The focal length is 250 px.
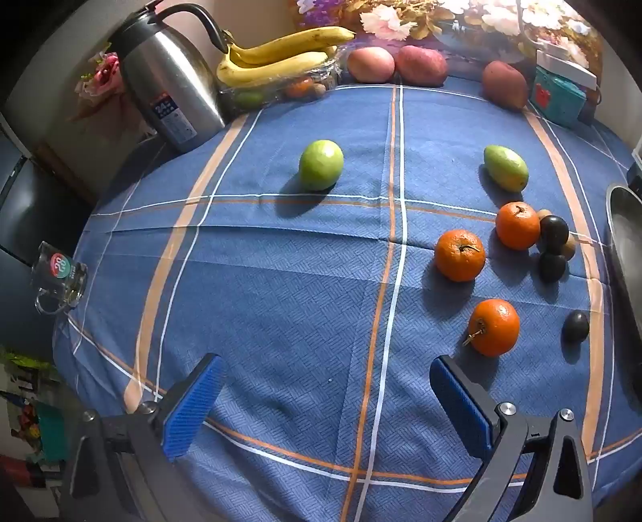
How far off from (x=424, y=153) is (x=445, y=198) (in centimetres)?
6.0

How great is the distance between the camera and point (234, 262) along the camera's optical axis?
0.676 ft

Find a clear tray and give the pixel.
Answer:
(280, 86)

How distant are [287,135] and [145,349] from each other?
0.289 meters

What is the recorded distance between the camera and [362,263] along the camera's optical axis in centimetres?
18.1

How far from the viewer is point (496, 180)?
0.557 ft

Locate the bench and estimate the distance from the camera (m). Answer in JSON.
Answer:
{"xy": [280, 305], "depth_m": 0.183}

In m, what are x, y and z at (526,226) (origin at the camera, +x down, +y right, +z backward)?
(-0.041, 0.147, -0.132)

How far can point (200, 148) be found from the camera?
0.301 m

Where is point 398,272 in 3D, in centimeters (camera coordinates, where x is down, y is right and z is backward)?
(-0.8, 5.3, -17.3)

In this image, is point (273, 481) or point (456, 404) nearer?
point (456, 404)

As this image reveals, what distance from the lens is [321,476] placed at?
0.131 metres

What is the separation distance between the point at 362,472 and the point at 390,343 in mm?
93

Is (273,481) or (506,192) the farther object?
(506,192)

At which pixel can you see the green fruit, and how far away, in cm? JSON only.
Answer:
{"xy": [321, 165], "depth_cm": 18.7}

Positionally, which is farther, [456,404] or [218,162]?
[218,162]

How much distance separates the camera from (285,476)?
0.135 metres

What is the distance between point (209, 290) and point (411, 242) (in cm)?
17.4

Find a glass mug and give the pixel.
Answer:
[59, 277]

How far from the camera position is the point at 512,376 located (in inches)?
5.02

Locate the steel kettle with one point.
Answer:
[168,76]

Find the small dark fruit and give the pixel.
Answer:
[575,326]

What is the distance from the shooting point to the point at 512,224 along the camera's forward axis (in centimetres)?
13.9
